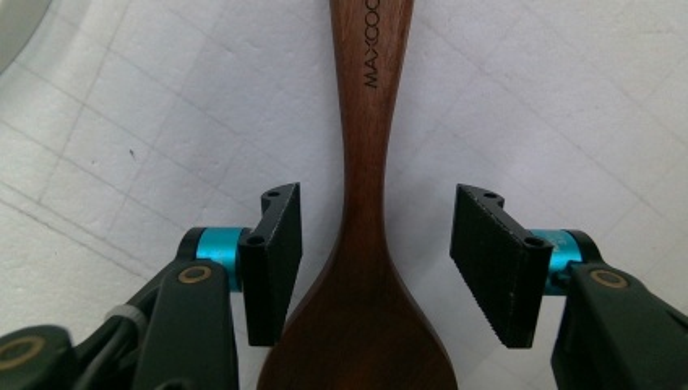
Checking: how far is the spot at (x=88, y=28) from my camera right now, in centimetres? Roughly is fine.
10

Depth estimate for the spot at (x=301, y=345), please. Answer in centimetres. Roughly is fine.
10

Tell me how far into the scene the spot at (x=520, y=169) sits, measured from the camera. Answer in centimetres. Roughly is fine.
11

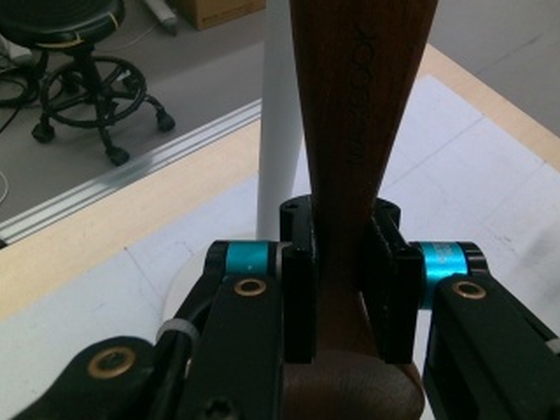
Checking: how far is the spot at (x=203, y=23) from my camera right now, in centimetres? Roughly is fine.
168

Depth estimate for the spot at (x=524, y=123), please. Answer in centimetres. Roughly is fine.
66

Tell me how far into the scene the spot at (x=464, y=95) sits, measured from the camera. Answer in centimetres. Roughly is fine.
69

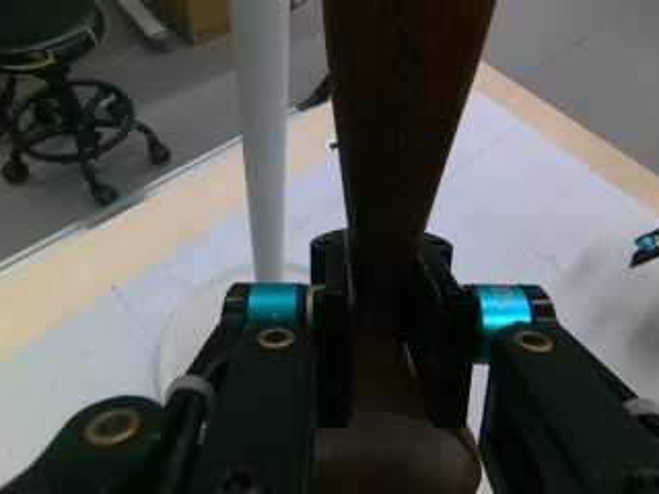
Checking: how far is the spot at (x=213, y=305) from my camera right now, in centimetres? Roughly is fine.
45

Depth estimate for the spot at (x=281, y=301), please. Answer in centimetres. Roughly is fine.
8

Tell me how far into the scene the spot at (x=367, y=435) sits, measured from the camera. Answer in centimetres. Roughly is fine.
10

